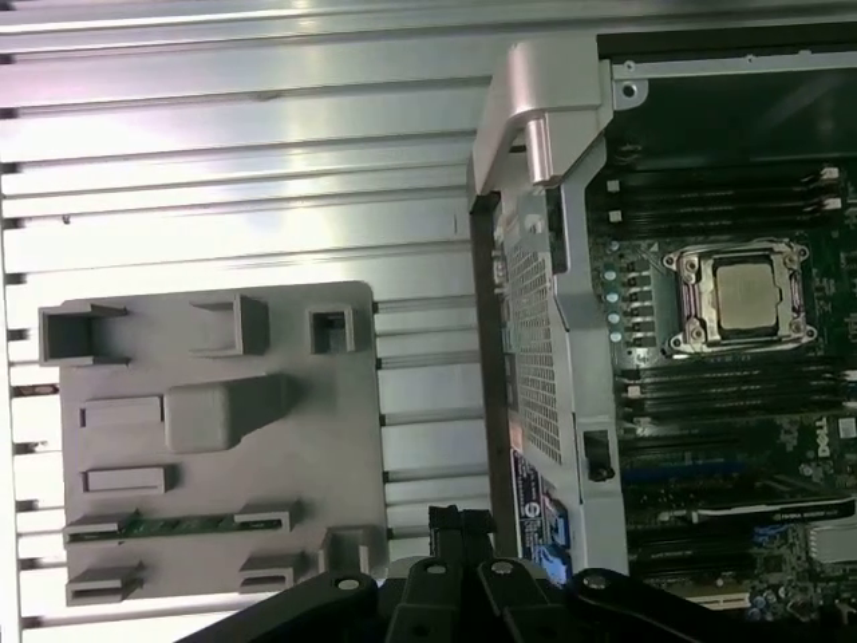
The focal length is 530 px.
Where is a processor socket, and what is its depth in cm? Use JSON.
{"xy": [739, 291], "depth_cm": 35.5}
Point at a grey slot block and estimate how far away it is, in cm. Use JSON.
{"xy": [236, 327], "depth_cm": 32.8}
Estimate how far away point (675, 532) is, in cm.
35.2
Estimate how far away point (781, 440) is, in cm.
36.0
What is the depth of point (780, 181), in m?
0.36
